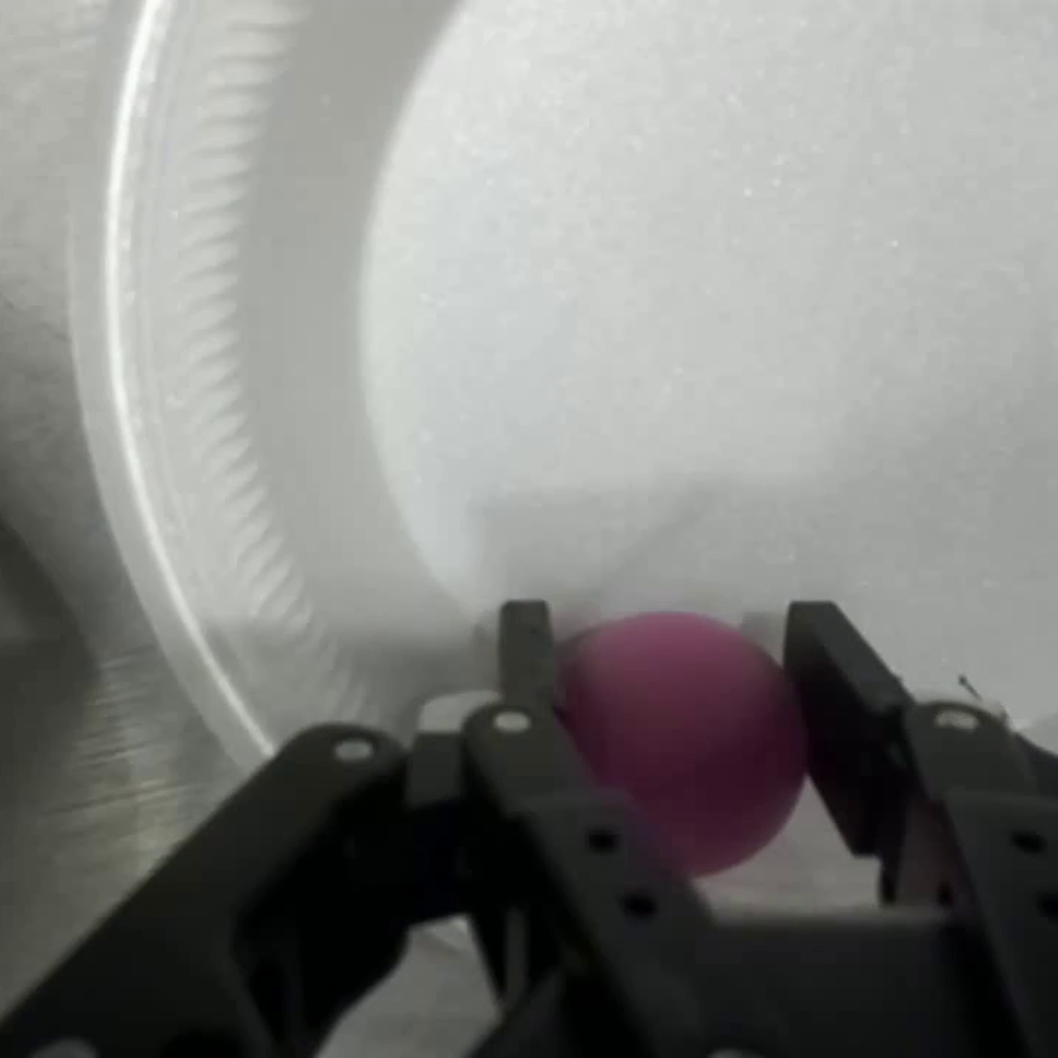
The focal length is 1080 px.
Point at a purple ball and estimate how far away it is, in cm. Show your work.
Position in the image: (685, 725)
Edges: (600, 626), (781, 824)
Span in the image = sqrt((781 - 600)**2 + (824 - 626)**2) = 268 px
Actual span ~ 3.8 cm
Distance from the camera = focal length * actual span / span in the image = 1080 * 3.8 / 268 = 15.3 cm
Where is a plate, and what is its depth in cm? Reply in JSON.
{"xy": [717, 306], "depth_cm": 16.9}
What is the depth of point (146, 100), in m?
0.151
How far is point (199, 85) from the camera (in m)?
0.152
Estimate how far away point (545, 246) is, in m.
0.163
